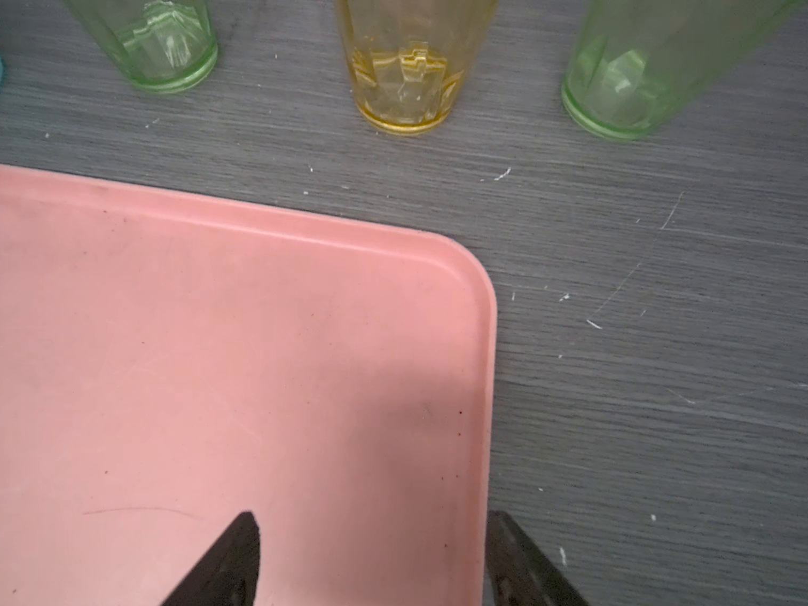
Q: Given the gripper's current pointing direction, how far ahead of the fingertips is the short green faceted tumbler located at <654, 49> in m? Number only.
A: 0.130
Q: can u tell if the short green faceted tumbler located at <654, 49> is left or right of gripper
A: right
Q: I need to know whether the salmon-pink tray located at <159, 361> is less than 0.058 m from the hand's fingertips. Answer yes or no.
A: No
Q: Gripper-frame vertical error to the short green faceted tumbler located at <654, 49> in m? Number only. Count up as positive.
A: +0.117
